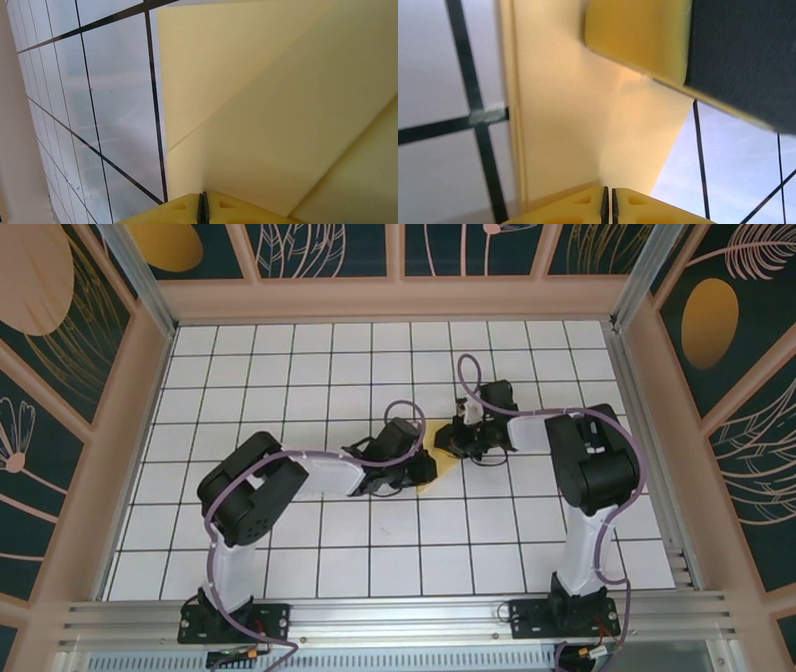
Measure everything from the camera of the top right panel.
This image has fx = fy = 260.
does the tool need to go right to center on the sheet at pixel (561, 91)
No.
